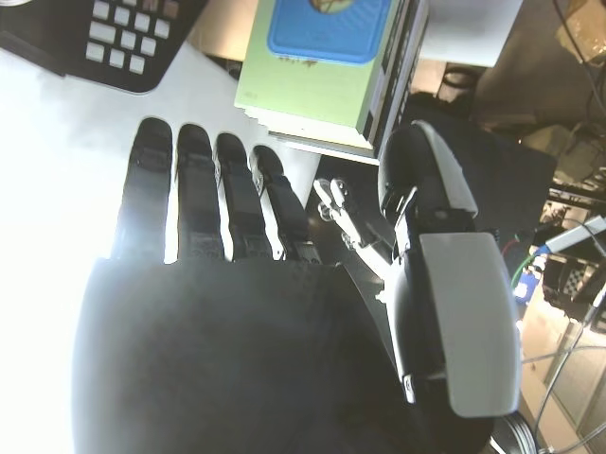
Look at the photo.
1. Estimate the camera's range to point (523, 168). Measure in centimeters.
81.2 centimeters
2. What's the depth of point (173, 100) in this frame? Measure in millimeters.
368 millimeters
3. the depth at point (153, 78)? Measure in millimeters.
258 millimeters
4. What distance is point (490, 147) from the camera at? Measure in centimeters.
82.3 centimeters
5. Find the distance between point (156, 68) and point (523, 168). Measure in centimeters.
92.6 centimeters
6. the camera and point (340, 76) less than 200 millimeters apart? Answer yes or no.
No
